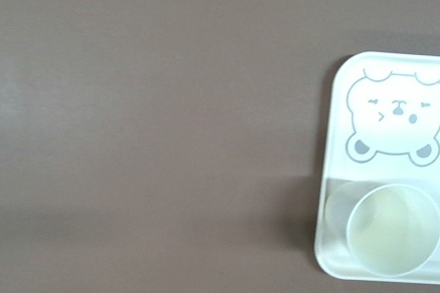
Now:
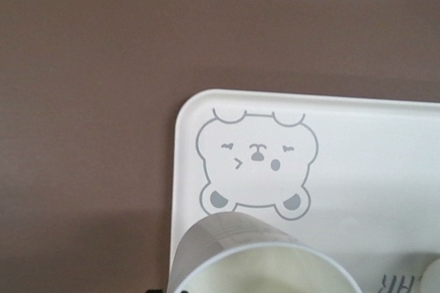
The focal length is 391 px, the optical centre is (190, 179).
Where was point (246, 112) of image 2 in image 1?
[392, 72]
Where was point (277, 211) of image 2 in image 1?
[410, 158]
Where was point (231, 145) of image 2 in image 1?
[376, 101]
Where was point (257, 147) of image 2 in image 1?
[398, 102]
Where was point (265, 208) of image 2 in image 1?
[400, 155]
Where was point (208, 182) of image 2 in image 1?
[354, 132]
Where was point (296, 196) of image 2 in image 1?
[428, 146]
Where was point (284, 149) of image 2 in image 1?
[422, 105]
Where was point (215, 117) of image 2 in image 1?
[364, 76]
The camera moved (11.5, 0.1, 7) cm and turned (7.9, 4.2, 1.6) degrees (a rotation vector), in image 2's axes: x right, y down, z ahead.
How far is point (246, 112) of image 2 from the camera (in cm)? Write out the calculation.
In image 1: (392, 72)
Lens distortion: small
Corrected for the turn = (392, 72) rotated by (-7.9, -4.2, -1.6) degrees = (350, 126)
Shift in x = 350 - 246 = 104 px
Pixels from centre = 350 - 190 = 160 px
Depth = (focal length · move right - pixels from centre · move ahead) / shift = (391 · 11.5 - 160 · 7) / 104 = (4496.5 - 1120) / 104 = 3376.5 / 104 = 32.5 cm
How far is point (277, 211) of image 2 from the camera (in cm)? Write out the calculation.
In image 1: (410, 158)
Lens distortion: small
Corrected for the turn = (410, 158) rotated by (-7.9, -4.2, -1.6) degrees = (374, 206)
Shift in x = 374 - 277 = 97 px
Pixels from centre = 374 - 190 = 184 px
Depth = (focal length · move right - pixels from centre · move ahead) / shift = (391 · 11.5 - 184 · 7) / 97 = (4496.5 - 1288) / 97 = 3208.5 / 97 = 33.1 cm
